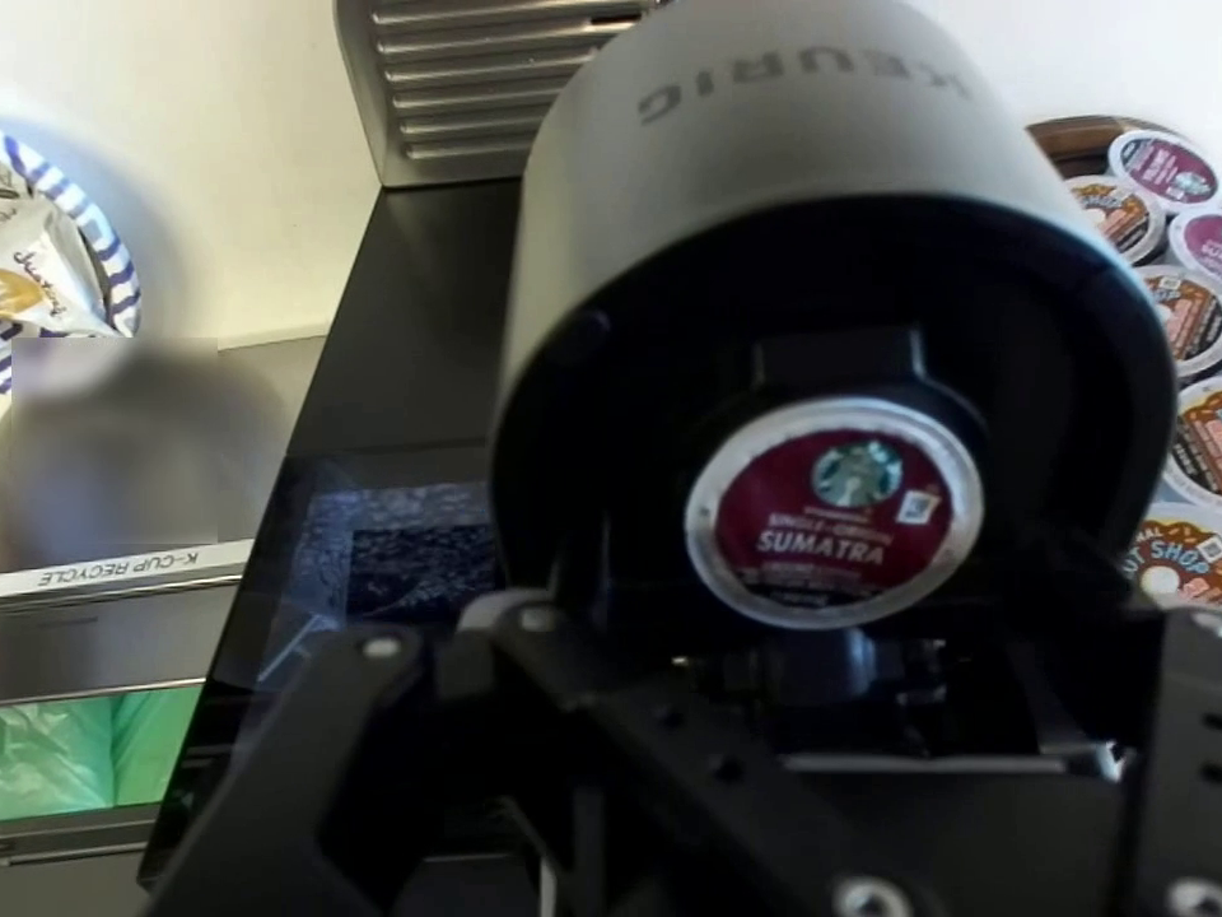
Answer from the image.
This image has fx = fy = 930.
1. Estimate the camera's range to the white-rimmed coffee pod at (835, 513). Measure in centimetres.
15.8 cm.
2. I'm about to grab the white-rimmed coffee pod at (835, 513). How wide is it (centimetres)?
Best guess: 5.1 cm.
